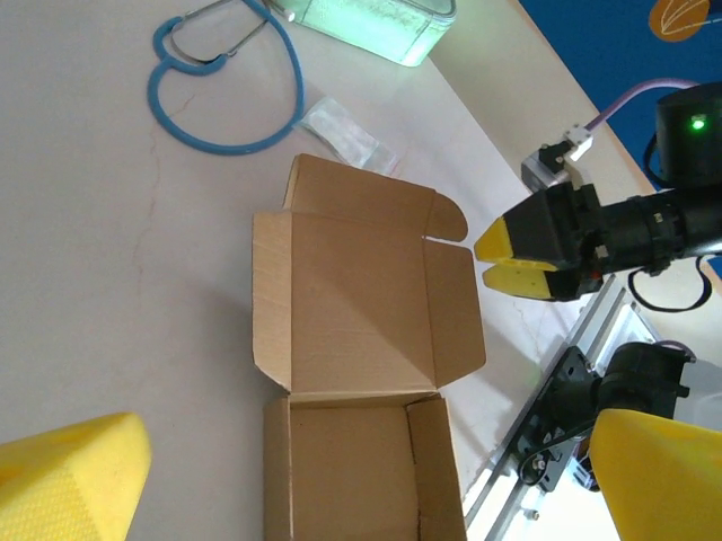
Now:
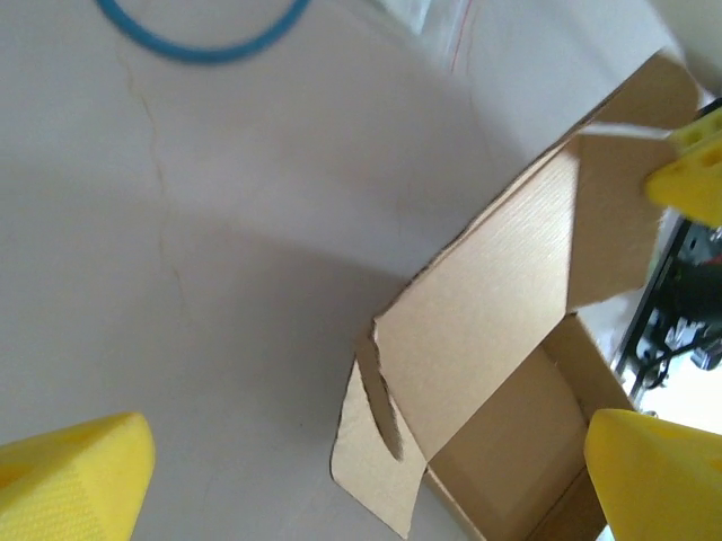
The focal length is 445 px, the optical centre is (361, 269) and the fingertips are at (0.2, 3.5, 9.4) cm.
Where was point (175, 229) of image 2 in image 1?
[150, 240]
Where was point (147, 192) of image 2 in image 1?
[139, 213]
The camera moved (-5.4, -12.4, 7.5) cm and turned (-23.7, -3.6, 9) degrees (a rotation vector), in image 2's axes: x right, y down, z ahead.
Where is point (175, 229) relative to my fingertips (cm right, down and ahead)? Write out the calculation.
In image 1: (150, 240)
Lens distortion: small
Corrected for the turn = (150, 240) rotated by (23.7, 3.6, -9) degrees = (146, 79)
Shift in y = 79 - 229 = -150 px
Pixels from centre = 79 - 269 = -190 px
Depth = (focal length · move down - pixels from centre · move ahead) / shift = (445 · (-12.4) - (-190) · 7.5) / (-150) = (-5518 - (-1425)) / (-150) = -4093 / (-150) = 27.3 cm
Right of the camera = (x - centre x) · depth / focal length = (175 - 361) · 27.3 / 445 = -11.4 cm
Down from the camera = (y - centre y) · depth / focal length = (229 - 269) · 27.3 / 445 = -2.5 cm
Offset = (right, down, depth) - fingertips = (-11.4, -2.5, 27.3) - (0.2, 3.5, 9.4) = (-11.6, -6.0, 17.9) cm
Between the fingers? no
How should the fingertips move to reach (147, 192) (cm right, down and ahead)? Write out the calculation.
In image 1: (139, 213)
Lens distortion: small
Corrected for the turn = (139, 213) rotated by (23.7, 3.6, -9) degrees = (125, 49)
Shift in y = 49 - 192 = -143 px
Pixels from centre = 49 - 269 = -220 px
Depth = (focal length · move down - pixels from centre · move ahead) / shift = (445 · (-12.4) - (-220) · 7.5) / (-143) = (-5518 - (-1650)) / (-143) = -3868 / (-143) = 27.0 cm
Right of the camera ≈ -13.2 cm
Down from the camera ≈ -4.8 cm
Offset = (right, down, depth) - fingertips = (-13.2, -4.8, 27.0) - (0.2, 3.5, 9.4) = (-13.4, -8.3, 17.6) cm
Between the fingers? no
